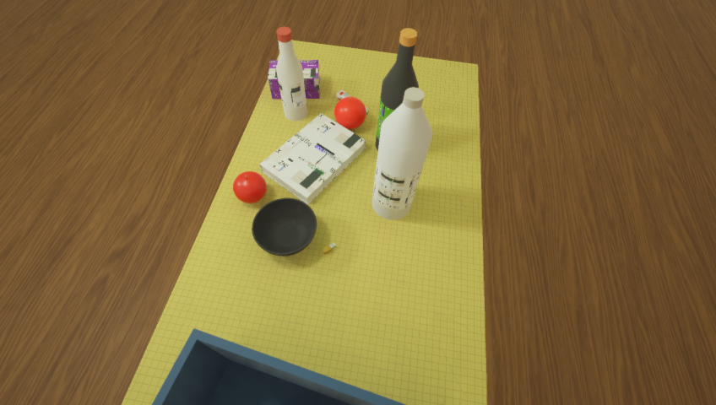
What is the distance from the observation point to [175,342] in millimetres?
639

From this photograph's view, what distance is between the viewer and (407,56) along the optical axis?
671 mm

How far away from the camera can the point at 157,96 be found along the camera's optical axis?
2.28 metres

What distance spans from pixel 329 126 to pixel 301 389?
0.58 meters

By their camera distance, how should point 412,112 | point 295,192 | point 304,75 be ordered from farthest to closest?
1. point 304,75
2. point 295,192
3. point 412,112

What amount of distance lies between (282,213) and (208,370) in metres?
0.32

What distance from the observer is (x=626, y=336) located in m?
1.58

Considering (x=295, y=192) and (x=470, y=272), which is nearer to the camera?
(x=470, y=272)

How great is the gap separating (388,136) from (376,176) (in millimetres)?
132

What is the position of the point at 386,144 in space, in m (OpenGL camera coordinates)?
(0.048, 0.097, -0.606)

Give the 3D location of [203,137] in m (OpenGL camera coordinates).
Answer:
(-0.906, 0.378, -2.109)

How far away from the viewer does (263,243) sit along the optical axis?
2.360 ft

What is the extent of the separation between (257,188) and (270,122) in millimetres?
247

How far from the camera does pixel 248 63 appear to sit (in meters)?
2.48

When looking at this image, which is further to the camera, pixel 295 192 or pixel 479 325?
pixel 295 192

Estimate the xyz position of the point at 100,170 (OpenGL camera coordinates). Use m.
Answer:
(-1.399, 0.177, -1.962)

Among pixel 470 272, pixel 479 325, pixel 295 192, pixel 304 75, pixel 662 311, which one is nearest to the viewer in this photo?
pixel 479 325

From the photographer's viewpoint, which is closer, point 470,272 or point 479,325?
point 479,325

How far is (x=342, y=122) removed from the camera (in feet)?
2.90

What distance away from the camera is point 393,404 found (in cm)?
45.0

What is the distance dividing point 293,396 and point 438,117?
730mm

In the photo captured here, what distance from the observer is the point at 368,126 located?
0.93 m

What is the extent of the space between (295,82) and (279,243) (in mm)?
374
